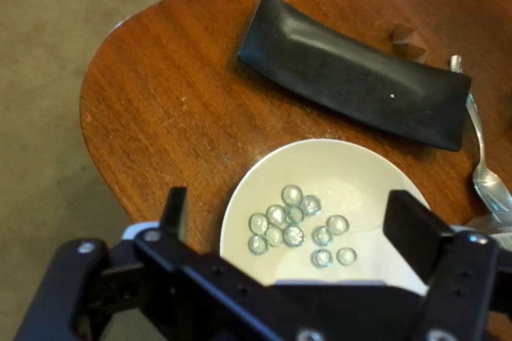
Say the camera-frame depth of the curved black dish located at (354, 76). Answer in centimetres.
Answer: 41.1
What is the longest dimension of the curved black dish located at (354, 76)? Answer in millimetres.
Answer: 257
